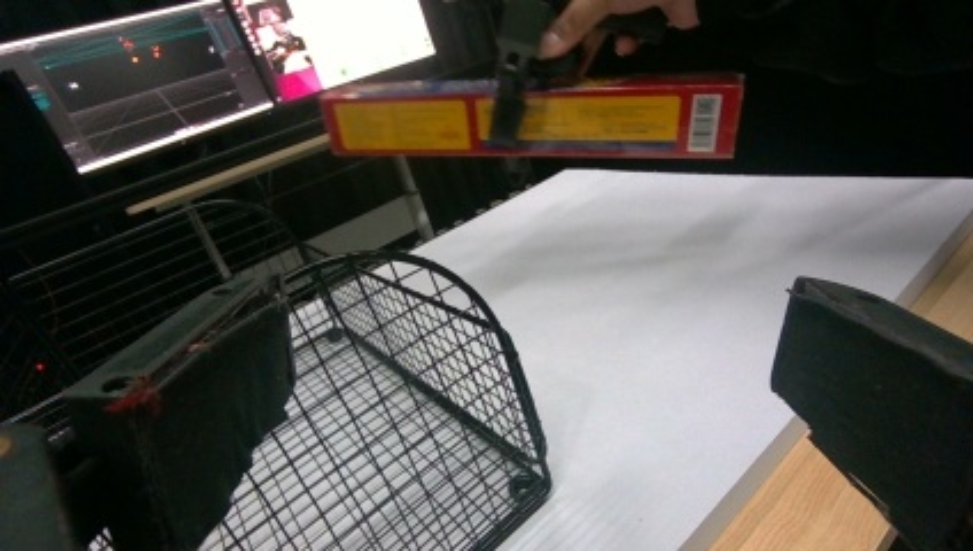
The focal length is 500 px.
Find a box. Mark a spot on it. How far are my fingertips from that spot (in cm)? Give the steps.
Where the fingertips would meet: pixel (529, 308), depth: about 11.4 cm
Box: pixel (659, 115), depth: about 36.1 cm
Forward = object depth - fingertip depth = 36.1 - 11.4 = 24.7 cm
Right of the fingertips: about 11.6 cm
Down from the fingertips: about -12.4 cm
Total distance = sqrt(forward^2 + right^2 + down^2) = sqrt(24.7^2 + 11.6^2 + (-12.4)^2) = 30.0 cm
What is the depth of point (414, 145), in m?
0.42
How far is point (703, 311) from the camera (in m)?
0.36
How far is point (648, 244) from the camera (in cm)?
48.7
